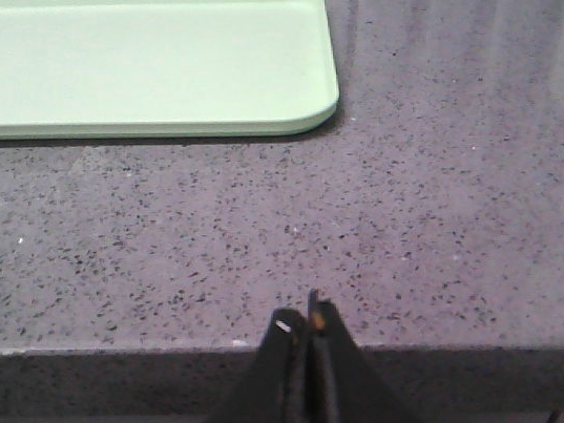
what depth is the spot at (342, 303) at
Report lengths in centimetres. Reply in plain English.
Maybe 18.5 centimetres.
Pick the nearer of the spot at (263, 28) and the spot at (324, 371). Reply in plain English.
The spot at (324, 371), it seems.
How much distance separates the camera from the spot at (178, 303) in centimetres? Reply in plain English.
The depth is 18.9 centimetres.
Not the pixel distance, the real one: how far is the spot at (178, 303) from the spot at (48, 376) in centimetres? Reply in plain English.
Best guess: 4.8 centimetres.
